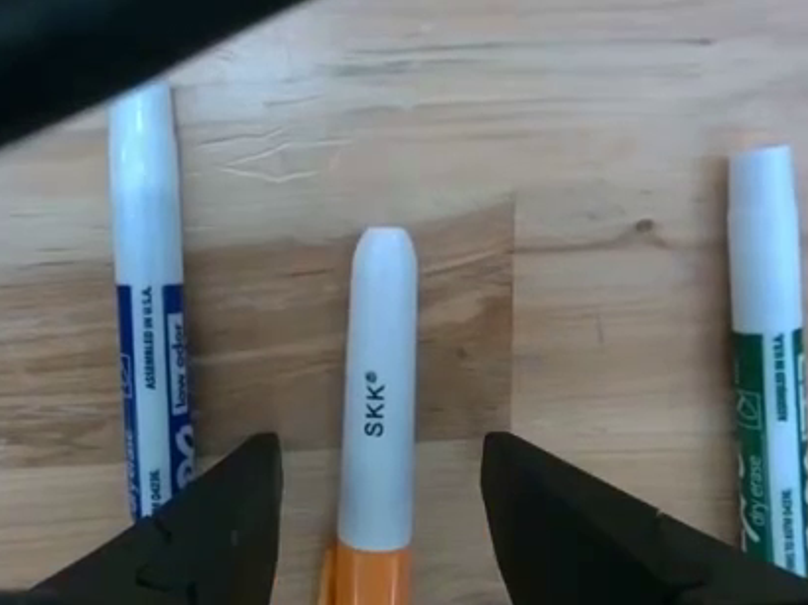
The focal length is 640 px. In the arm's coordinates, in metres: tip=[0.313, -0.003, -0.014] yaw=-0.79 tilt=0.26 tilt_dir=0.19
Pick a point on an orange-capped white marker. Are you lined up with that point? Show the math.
Orange-capped white marker: pixel (373, 428)
Where the gripper would land: (388, 466)
Gap right in the image: about -0.004 m
Gap up in the image: about 0.008 m
Image right, in the arm's axes = (cos(yaw), sin(yaw)) = (cos(-0.79), sin(-0.79)) = (0.704, -0.710)
Image up, in the arm's axes = (-sin(yaw), cos(yaw)) = (0.710, 0.704)
Move = gap right * image right + gap up * image up = -0.004 * (0.704, -0.710) + 0.008 * (0.710, 0.704) = (0.003, 0.008) m
Target = tip + move = (0.313, -0.003) + (0.003, 0.008) = (0.316, 0.005) m
Length of the move = sqrt(0.003^2 + 0.008^2) = 0.009 m
Lined up (within 0.02 m)? 0.009 < 0.02, so yes
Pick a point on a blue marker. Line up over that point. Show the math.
Blue marker: pixel (148, 308)
Where the gripper would land: (388, 466)
Gap right in the image: about -0.038 m
Gap up in the image: about 0.027 m
Image right, in the arm's axes = (cos(yaw), sin(yaw)) = (cos(-0.79), sin(-0.79)) = (0.704, -0.710)
Image up, in the arm's axes = (-sin(yaw), cos(yaw)) = (0.710, 0.704)
Move = gap right * image right + gap up * image up = -0.038 * (0.704, -0.710) + 0.027 * (0.710, 0.704) = (-0.008, 0.046) m
Target = tip + move = (0.313, -0.003) + (-0.008, 0.046) = (0.305, 0.043) m
Length of the move = sqrt((-0.008)^2 + 0.046^2) = 0.047 m
Lined up before the move (within 0.02 m)? 0.047 >= 0.02, so no
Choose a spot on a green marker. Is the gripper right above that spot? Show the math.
Green marker: pixel (769, 349)
Where the gripper would land: (388, 466)
Gap right in the image: about 0.063 m
Gap up in the image: about 0.019 m
Image right, in the arm's axes = (cos(yaw), sin(yaw)) = (cos(-0.79), sin(-0.79)) = (0.704, -0.710)
Image up, in the arm's axes = (-sin(yaw), cos(yaw)) = (0.710, 0.704)
Move = gap right * image right + gap up * image up = 0.063 * (0.704, -0.710) + 0.019 * (0.710, 0.704) = (0.058, -0.031) m
Target = tip + move = (0.313, -0.003) + (0.058, -0.031) = (0.371, -0.034) m
Length of the move = sqrt(0.058^2 + (-0.031)^2) = 0.066 m
Lined up (within 0.02 m)? 0.066 >= 0.02, so no
